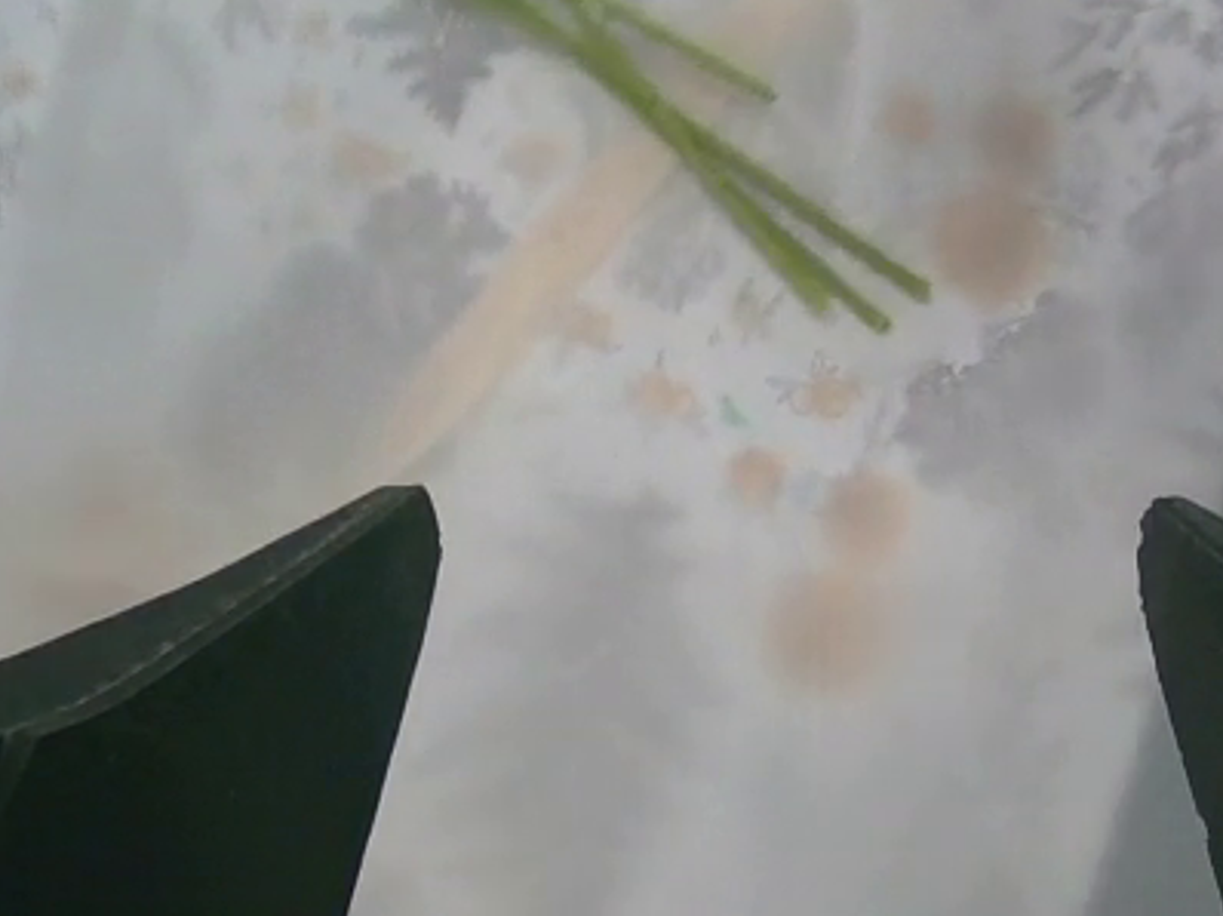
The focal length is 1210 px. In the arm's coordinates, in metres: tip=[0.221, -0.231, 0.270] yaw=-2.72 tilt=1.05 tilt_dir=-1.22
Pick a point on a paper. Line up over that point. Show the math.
Paper: at (778, 745)
Spot straight below the gripper: (702, 553)
Gap right in the image ~ 0.026 m
Gap up in the image ~ -0.062 m
Image right, in the arm's axes = (cos(yaw), sin(yaw)) = (cos(-2.72), sin(-2.72)) = (-0.912, -0.409)
Image up, in the arm's axes = (-sin(yaw), cos(yaw)) = (0.409, -0.912)
Move = gap right * image right + gap up * image up = 0.026 * (-0.912, -0.409) + (-0.062) * (0.409, -0.912) = (-0.049, 0.046) m
Target = tip + move = (0.221, -0.231) + (-0.049, 0.046) = (0.172, -0.185) m
Distance to move = sqrt((-0.049)**2 + 0.046**2) = 0.067 m
Lined up to begin with (within 0.02 m)? 0.067 >= 0.02, so no
